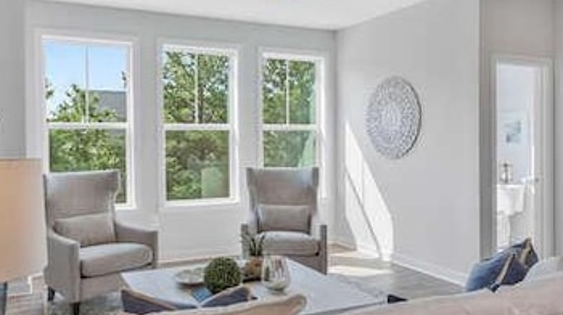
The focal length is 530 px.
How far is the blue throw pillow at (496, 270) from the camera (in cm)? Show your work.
Opposite edges: (466, 284), (536, 255)
Physical span ≈ 29.8 cm
Span in the image = √((536 − 466)² + (284 − 255)²) = 76 px
Distance = focal length × physical span ÷ span in the image = 530 × 29.8 ÷ 76 = 207.8 cm
